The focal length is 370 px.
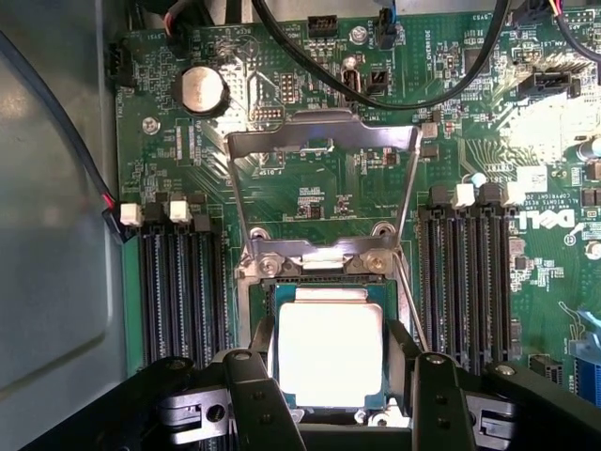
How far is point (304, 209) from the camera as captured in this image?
0.165 meters

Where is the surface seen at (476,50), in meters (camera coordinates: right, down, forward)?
(0.078, -0.079, 0.162)

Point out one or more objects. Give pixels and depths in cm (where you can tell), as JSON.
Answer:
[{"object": "cpu", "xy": [331, 349]}, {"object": "green motherboard", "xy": [282, 189], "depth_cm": 16.5}]

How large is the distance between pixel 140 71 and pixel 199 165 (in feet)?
0.167

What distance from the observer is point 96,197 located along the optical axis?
6.01 inches

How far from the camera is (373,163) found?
0.537ft

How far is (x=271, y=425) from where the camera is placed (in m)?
0.075

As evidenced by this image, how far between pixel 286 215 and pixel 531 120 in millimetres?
116

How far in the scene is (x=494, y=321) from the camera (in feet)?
0.530

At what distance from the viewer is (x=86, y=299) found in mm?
144

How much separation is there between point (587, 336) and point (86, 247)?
209 mm

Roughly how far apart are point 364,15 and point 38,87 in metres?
0.140

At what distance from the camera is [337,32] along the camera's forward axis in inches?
6.41

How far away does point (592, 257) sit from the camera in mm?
162

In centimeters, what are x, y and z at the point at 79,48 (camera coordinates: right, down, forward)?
(-8.7, -7.2, 14.4)
